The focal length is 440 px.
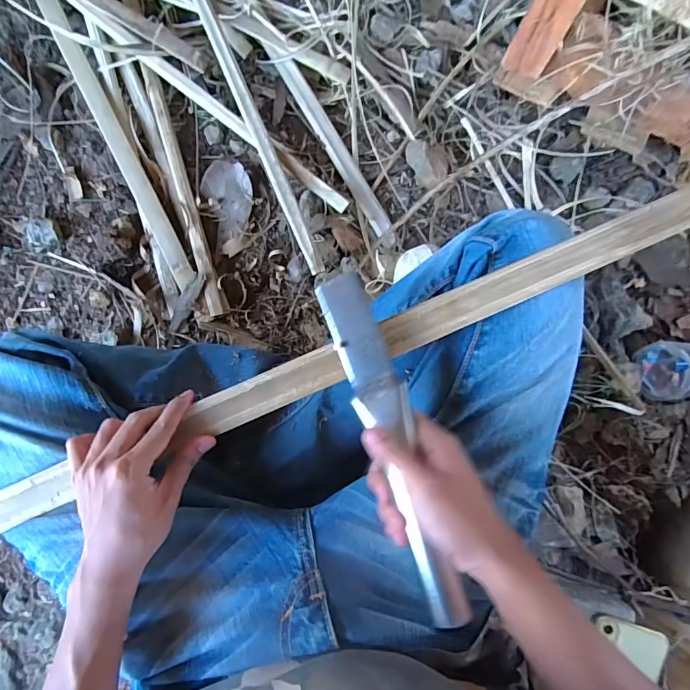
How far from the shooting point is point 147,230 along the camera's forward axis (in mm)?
561

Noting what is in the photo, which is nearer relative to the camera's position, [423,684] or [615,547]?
[423,684]

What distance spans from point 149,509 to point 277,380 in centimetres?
14.2

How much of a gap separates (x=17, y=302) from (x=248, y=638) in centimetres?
51.4

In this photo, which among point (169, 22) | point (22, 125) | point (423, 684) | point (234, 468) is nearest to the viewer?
point (423, 684)

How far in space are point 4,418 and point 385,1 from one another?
67.2cm

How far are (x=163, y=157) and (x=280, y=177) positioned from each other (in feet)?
0.54

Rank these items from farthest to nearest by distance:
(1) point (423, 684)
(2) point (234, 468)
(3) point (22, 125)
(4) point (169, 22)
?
(4) point (169, 22), (3) point (22, 125), (2) point (234, 468), (1) point (423, 684)

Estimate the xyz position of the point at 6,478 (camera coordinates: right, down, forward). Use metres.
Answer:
(-0.289, 0.114, 0.331)

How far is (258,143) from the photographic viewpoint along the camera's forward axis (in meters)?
0.56

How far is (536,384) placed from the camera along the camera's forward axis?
37.2 centimetres

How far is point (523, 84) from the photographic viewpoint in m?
0.59

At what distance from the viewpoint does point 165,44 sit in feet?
1.82

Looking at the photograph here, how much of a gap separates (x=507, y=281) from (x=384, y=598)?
10.60 inches

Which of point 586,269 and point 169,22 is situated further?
point 169,22

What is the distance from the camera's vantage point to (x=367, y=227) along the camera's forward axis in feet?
1.99

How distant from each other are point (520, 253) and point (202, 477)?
1.155 ft

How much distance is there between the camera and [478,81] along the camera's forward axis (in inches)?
24.66

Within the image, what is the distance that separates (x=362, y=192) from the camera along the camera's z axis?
599mm

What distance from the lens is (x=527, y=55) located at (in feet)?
1.89

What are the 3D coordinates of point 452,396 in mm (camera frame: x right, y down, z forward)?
(87, 45, 373)

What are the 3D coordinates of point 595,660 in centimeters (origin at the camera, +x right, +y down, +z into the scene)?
(15.7, 20.2, 27.7)

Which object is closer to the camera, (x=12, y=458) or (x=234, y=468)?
(x=12, y=458)
